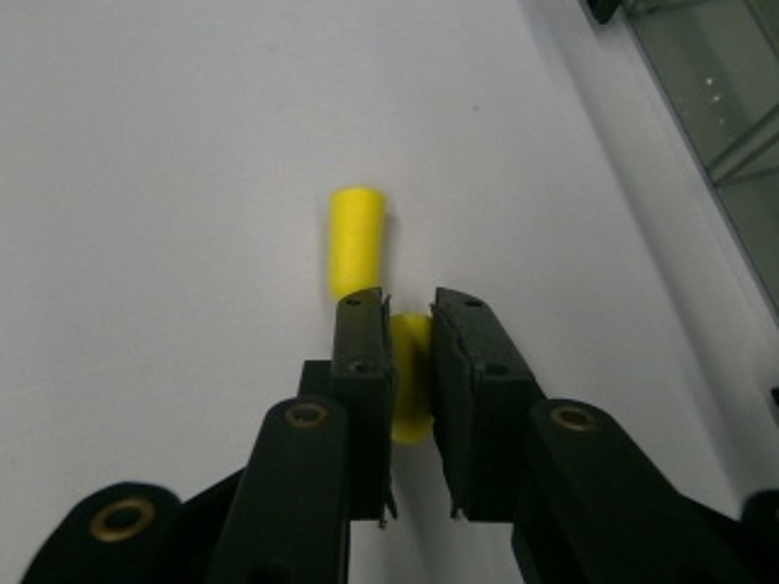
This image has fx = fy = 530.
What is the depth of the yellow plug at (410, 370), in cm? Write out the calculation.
Physical size ≈ 2.2 cm
Opposite edges: (409, 312), (412, 443)
Size in pixels = √((412 − 409)² + (443 − 312)²) = 131 px
Depth = focal length × physical size / size in pixels = 530 × 2.2 / 131 = 8.9 cm
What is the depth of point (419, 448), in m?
0.103
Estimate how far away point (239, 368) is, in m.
0.115
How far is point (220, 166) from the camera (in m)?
0.129
